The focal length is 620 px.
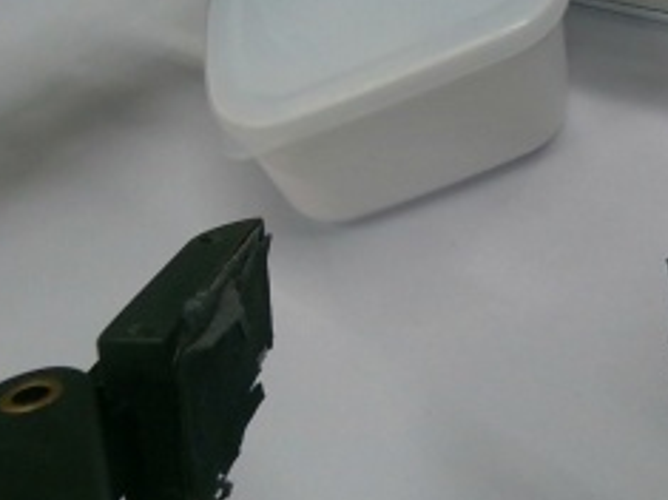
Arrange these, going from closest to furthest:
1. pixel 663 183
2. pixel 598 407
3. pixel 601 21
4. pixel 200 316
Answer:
pixel 200 316 < pixel 598 407 < pixel 663 183 < pixel 601 21

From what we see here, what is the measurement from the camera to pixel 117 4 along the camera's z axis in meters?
0.43

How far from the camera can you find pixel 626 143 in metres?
0.21

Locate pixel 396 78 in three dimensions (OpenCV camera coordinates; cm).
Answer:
(2.0, -5.3, 18.9)

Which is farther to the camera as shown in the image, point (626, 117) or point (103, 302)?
point (103, 302)

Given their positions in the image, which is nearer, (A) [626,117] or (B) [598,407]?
(B) [598,407]

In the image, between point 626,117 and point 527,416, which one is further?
point 626,117

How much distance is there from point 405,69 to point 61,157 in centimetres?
22.6

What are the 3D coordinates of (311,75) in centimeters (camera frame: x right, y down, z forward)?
(-0.7, -5.7, 20.2)

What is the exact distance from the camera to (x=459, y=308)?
20.5 cm

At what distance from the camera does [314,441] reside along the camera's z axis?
0.20m

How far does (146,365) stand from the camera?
0.235ft

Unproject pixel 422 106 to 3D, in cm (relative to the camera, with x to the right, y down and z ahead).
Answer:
(2.9, -4.7, 19.9)

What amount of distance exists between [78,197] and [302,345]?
0.16 m

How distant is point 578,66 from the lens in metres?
0.24

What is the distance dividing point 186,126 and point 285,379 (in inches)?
6.31

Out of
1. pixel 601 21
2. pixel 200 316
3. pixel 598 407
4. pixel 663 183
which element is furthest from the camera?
pixel 601 21

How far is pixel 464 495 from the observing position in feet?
0.57

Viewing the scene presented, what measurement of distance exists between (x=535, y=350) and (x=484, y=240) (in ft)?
0.15

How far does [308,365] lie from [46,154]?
0.22 metres

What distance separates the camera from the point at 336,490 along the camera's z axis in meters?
0.19

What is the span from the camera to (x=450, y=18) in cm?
19.2

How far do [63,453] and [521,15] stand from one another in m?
0.17
